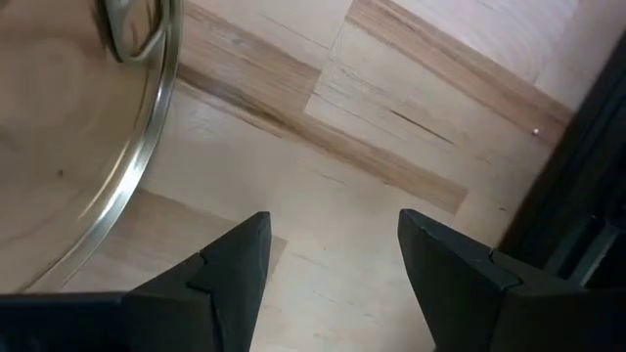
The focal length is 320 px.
What distance separates the spot at (356, 217) from the camera? Reply in plain English. Roughly 120 mm from the viewpoint.
depth of the spot at (617, 247)
Reply in plain English. The camera is 113 mm from the spot at (617, 247).
depth of the spot at (484, 36)
Reply in plain English. About 108 mm.
Give the depth of the spot at (405, 110) relative to the camera. Reply in plain English. The depth is 111 mm.
Between the spot at (393, 29) and the spot at (239, 279), what's closest to the camera? Reply in plain English. The closer one is the spot at (239, 279).
How far into the scene is the spot at (562, 103), counting from the camera? Reply in plain English. Depth: 119 mm.
